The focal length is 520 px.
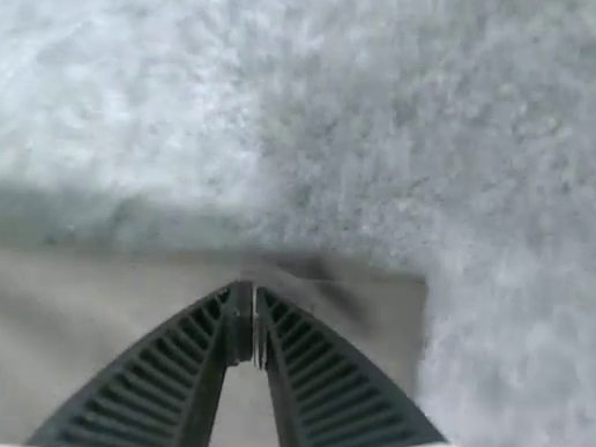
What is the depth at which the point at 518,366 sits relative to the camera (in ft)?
0.51

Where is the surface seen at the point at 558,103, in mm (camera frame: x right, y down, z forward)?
(67, -31, 134)

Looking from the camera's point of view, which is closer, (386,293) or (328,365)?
(328,365)

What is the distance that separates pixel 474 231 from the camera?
0.474 feet

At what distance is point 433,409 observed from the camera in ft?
0.52

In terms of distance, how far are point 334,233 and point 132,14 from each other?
0.08m

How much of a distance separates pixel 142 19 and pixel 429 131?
0.08 metres

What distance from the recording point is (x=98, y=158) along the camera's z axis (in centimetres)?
14.3

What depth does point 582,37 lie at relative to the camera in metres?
0.13

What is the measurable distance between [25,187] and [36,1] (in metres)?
0.05

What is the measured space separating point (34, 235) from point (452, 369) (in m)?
0.13

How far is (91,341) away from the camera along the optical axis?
6.20 inches

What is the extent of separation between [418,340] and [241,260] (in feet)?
0.19

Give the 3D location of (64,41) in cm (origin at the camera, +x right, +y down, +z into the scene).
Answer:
(-6.2, -4.8, 13.6)

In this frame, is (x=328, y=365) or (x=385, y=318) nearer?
(x=328, y=365)

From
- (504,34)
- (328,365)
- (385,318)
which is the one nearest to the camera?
(328,365)

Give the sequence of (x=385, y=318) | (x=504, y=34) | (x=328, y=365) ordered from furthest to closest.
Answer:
(x=385, y=318), (x=504, y=34), (x=328, y=365)

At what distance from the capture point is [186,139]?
0.14 meters

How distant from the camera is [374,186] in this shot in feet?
0.47

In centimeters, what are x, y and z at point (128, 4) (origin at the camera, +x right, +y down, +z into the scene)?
(-4.3, -5.6, 13.2)

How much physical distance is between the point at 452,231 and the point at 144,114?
0.09m

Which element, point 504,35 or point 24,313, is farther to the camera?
point 24,313

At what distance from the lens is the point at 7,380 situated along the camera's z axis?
162 mm
